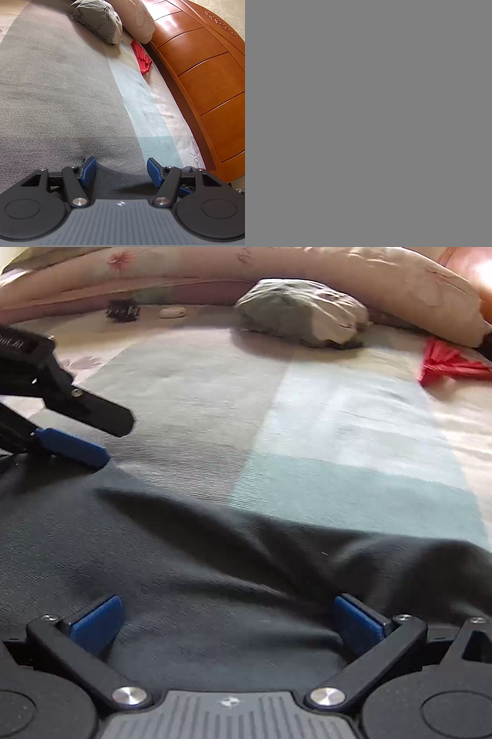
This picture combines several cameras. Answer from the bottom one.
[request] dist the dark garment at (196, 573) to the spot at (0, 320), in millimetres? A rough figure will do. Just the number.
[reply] 1302
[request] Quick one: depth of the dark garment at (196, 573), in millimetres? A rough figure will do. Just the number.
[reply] 151
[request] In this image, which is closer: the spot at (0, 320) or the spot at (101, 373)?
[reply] spot at (101, 373)
